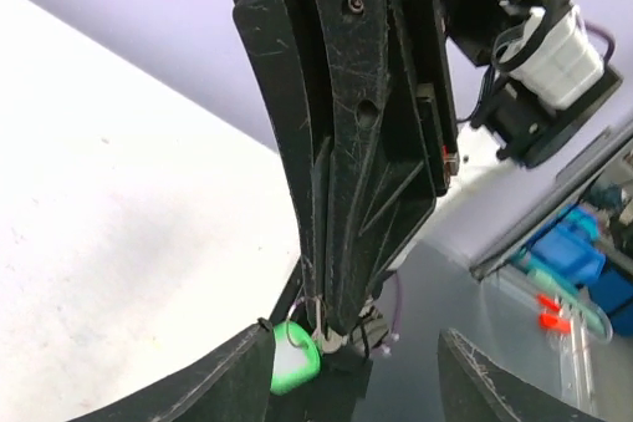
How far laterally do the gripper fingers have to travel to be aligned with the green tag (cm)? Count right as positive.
-2.2
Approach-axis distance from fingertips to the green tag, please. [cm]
0.7
